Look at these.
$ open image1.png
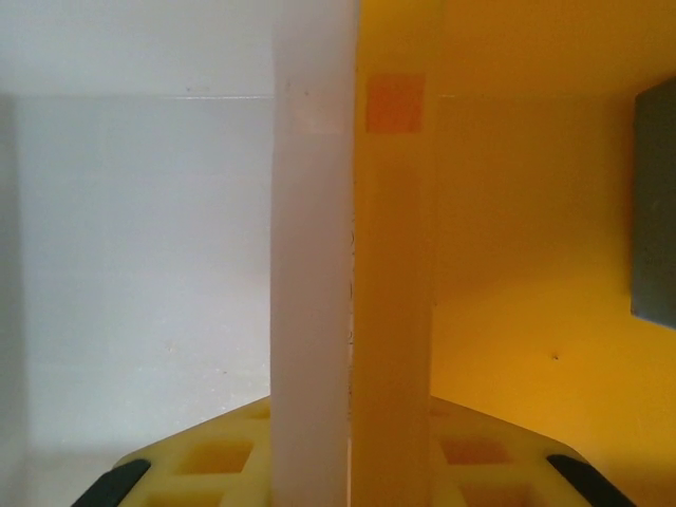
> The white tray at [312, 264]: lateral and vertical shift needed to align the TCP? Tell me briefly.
Adjust 5 millimetres to the left and 48 millimetres up.
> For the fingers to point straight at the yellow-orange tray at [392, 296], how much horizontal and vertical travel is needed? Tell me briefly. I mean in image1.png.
You'd go 5 millimetres to the right and 45 millimetres up.
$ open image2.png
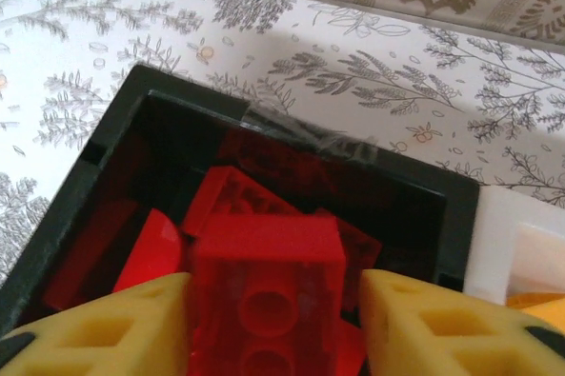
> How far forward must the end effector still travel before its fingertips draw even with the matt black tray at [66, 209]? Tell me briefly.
The matt black tray at [66, 209]: 21 millimetres.
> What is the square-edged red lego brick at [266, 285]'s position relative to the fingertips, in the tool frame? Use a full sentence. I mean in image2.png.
It's 3 millimetres to the left, 10 millimetres up and 8 millimetres back.
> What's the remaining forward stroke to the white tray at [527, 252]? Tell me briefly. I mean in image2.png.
About 24 millimetres along the axis.
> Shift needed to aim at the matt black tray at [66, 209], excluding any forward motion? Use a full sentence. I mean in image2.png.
Move the gripper 61 millimetres to the left and 10 millimetres up.
